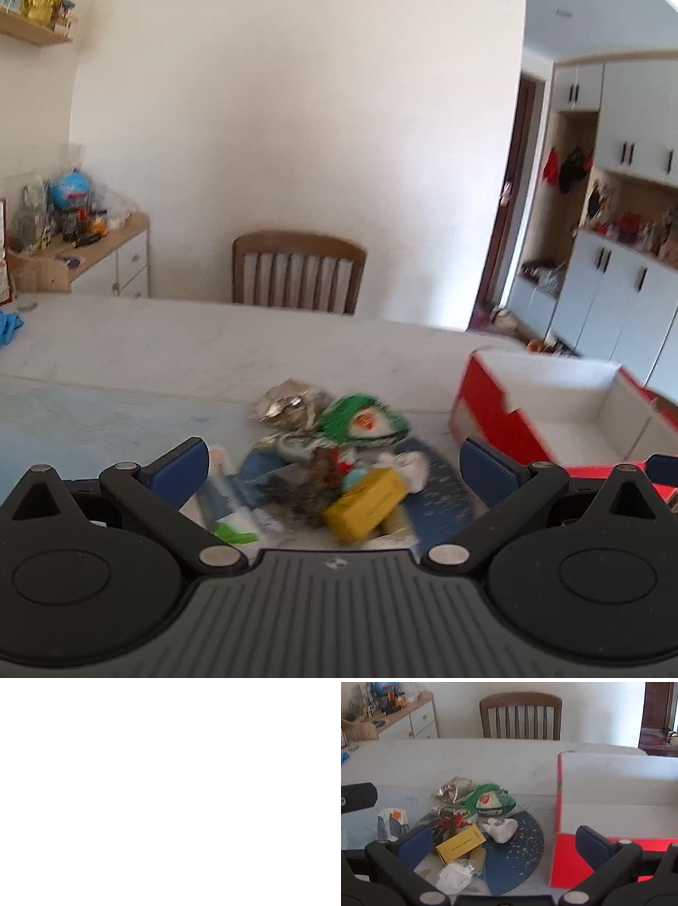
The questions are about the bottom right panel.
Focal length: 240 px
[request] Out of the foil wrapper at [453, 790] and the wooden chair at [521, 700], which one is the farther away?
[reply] The wooden chair
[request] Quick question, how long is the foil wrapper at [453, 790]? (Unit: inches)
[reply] 2.9in
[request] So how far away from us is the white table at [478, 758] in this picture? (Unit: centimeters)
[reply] 68.1cm
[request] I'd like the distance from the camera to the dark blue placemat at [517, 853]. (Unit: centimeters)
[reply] 37.3cm
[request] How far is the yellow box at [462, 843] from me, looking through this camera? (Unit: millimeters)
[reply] 346mm
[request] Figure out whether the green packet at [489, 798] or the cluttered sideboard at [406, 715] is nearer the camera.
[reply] The green packet
